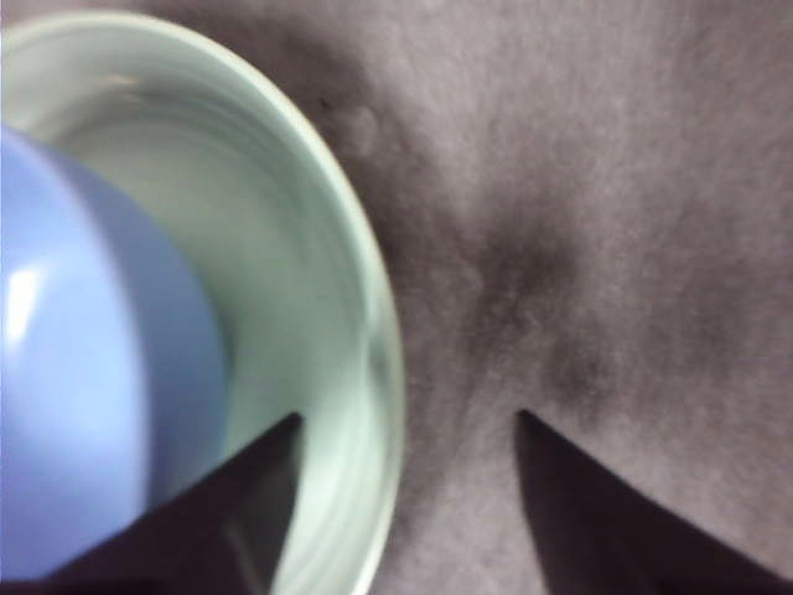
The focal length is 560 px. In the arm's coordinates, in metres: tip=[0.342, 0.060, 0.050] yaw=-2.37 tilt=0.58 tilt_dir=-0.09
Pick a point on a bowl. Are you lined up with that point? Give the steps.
Bowl: at (87, 372)
Going straight down, the gripper lands at: (443, 415)
Gap right in the picture ≈ -0.111 m
Gap up in the picture ≈ 0.008 m
Picture right, in the arm's axes = (cos(yaw), sin(yaw)) = (cos(-2.37), sin(-2.37)) = (-0.717, -0.697)
Picture up, in the arm's axes = (-sin(yaw), cos(yaw)) = (0.697, -0.717)
Move = gap right × picture right + gap up × picture up = -0.111 × (-0.717, -0.697) + 0.008 × (0.697, -0.717) = (0.085, 0.072) m
Target = tip + move = (0.342, 0.060) + (0.085, 0.072) = (0.427, 0.132) m
Distance to move = √(0.085² + 0.072²) = 0.111 m
Lined up (within 0.02 m)? 0.111 ≥ 0.02, so no
